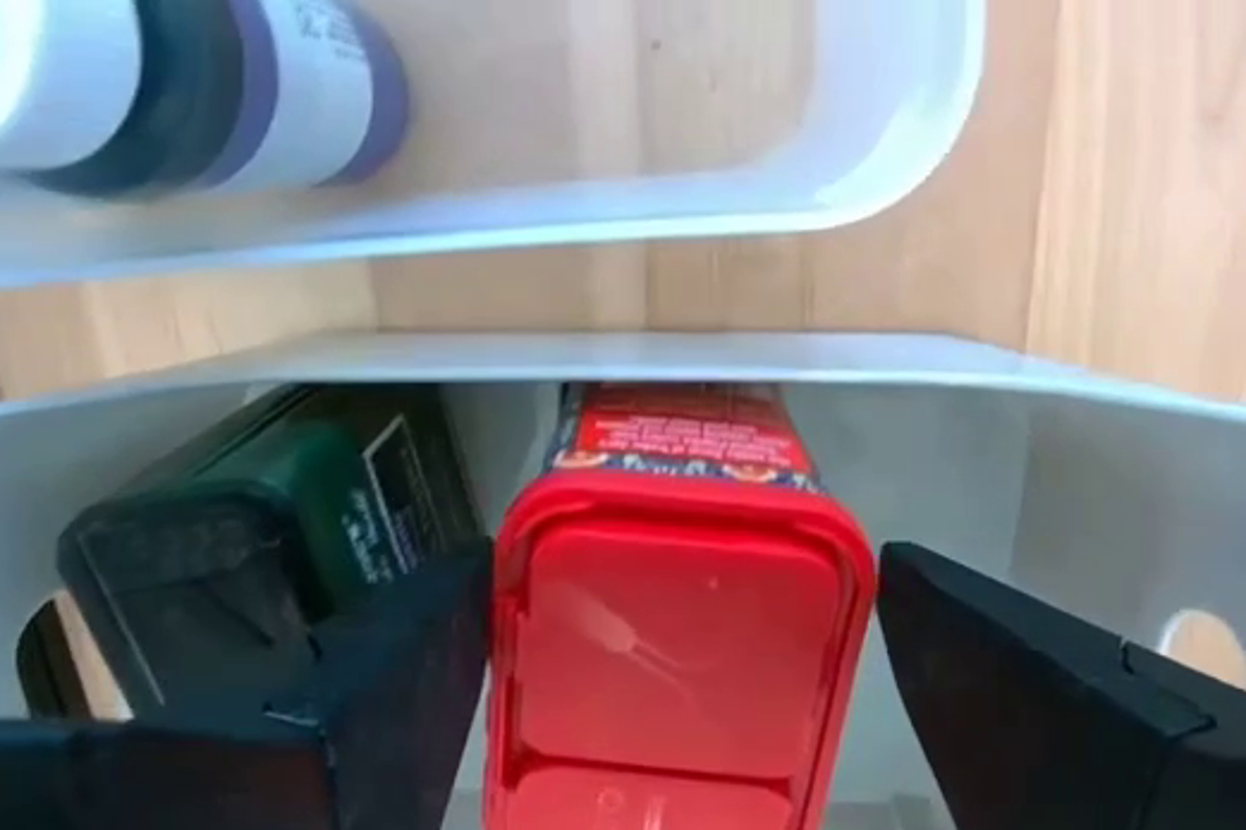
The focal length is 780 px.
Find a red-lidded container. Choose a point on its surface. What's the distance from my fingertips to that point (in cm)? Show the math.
Where the fingertips would meet: pixel (683, 574), depth ≈ 11.0 cm
Red-lidded container: pixel (678, 632), depth ≈ 9.5 cm
Ahead = object depth - fingertip depth = 9.5 - 11.0 = -1.5 cm
Right of the fingertips ≈ -0.2 cm
Down from the fingertips ≈ 0.5 cm
Distance = sqrt(ahead^2 + right^2 + down^2) = sqrt((-1.5)^2 + (-0.2)^2 + 0.5^2) = 1.6 cm
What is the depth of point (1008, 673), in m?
0.076
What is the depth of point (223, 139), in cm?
9.5
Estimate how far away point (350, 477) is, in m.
0.120
